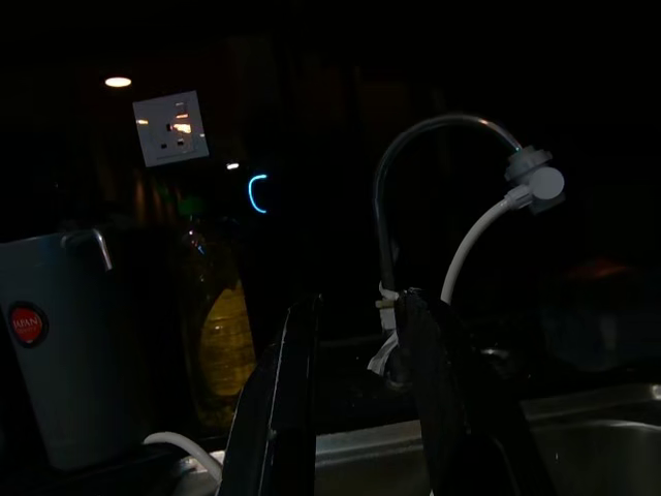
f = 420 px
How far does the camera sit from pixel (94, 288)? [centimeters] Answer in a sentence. Along the camera's viewing axis, pixel (94, 288) is 41.2 centimeters out.
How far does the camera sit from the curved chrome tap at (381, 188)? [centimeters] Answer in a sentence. Along the camera's viewing axis, the curved chrome tap at (381, 188) is 44.4 centimeters out.
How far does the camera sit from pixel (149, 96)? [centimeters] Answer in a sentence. Along the camera's viewing axis, pixel (149, 96) is 49.2 centimeters out.
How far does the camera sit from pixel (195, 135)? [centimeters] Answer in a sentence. Along the camera's viewing axis, pixel (195, 135) is 49.7 centimeters out.
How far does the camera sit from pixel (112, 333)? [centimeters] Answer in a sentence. Along the camera's viewing axis, pixel (112, 333) is 42.2 centimeters out.
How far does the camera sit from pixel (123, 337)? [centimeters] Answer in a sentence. Along the camera's viewing axis, pixel (123, 337) is 43.2 centimeters out.
